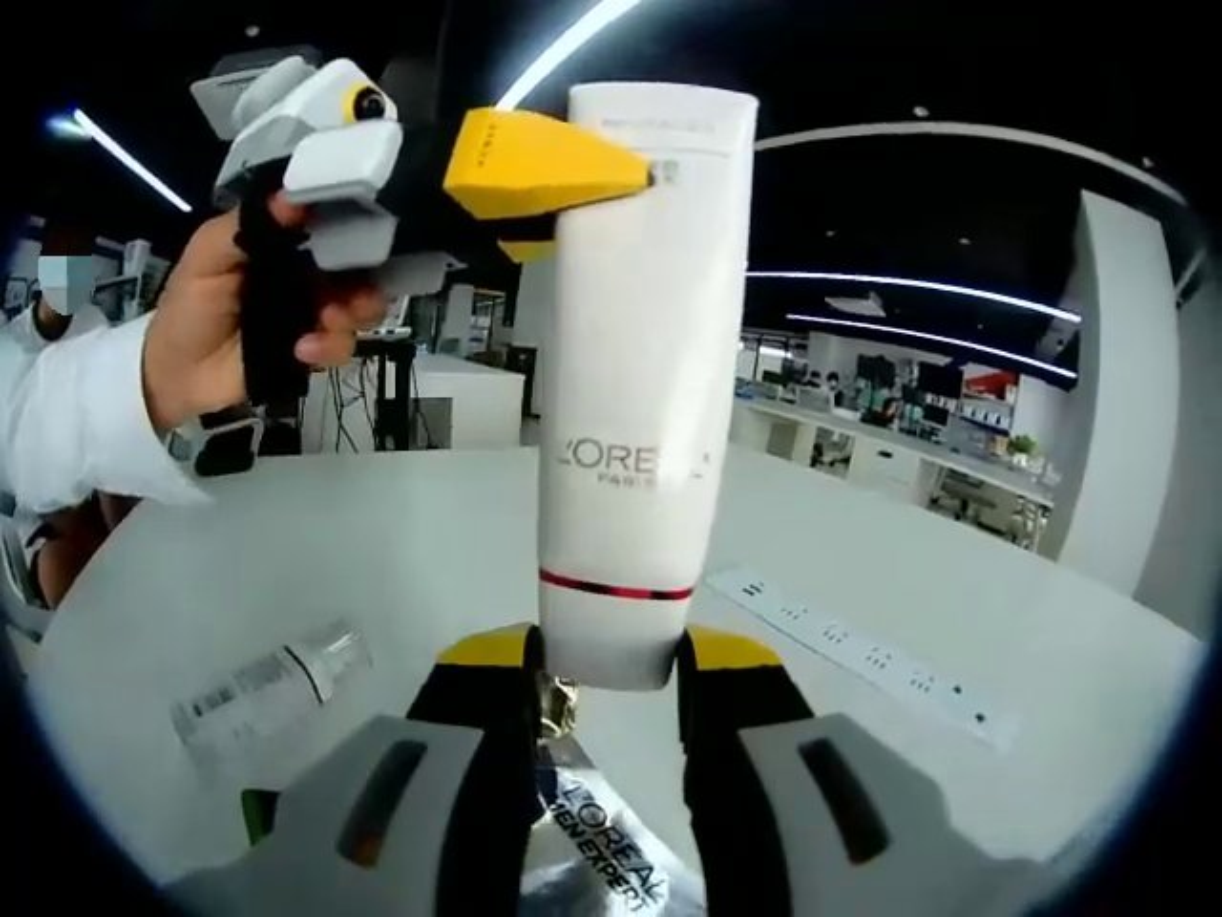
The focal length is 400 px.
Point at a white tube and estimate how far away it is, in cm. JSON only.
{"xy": [652, 266], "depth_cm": 7.9}
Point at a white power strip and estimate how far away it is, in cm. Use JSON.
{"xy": [881, 663], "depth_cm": 21.3}
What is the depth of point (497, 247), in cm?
11.5
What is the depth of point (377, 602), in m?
0.23
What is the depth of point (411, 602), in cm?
24.1
